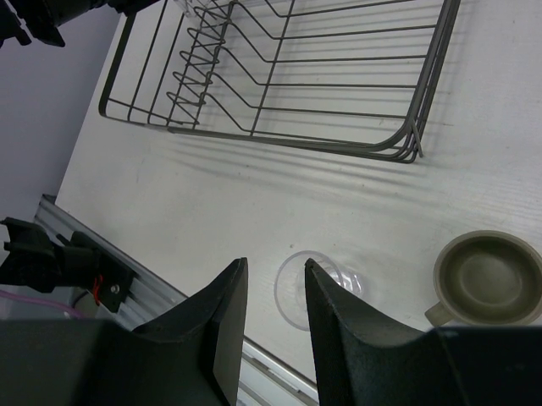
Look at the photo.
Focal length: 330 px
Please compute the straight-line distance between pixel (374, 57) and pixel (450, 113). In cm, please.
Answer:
10.3 cm
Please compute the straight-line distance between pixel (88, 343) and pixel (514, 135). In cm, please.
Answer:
32.5 cm
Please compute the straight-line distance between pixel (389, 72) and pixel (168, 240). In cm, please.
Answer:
35.6 cm
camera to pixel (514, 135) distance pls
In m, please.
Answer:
0.268 m
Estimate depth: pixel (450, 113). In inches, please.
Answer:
11.7 in
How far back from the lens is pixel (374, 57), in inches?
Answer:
13.6 in
